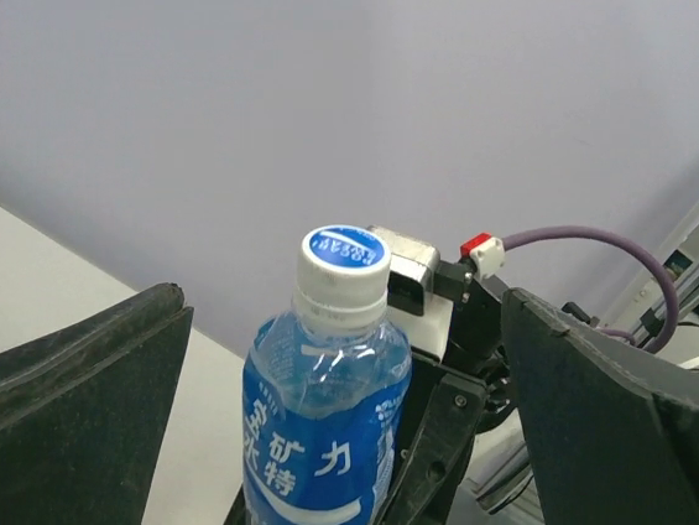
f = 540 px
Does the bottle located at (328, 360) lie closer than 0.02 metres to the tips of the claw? Nope.
